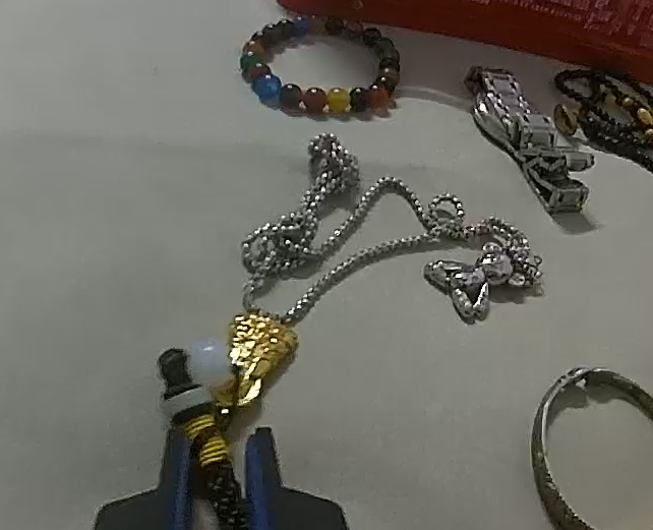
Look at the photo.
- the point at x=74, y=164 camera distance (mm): 166
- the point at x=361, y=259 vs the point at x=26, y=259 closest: point at x=26, y=259
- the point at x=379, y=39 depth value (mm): 239
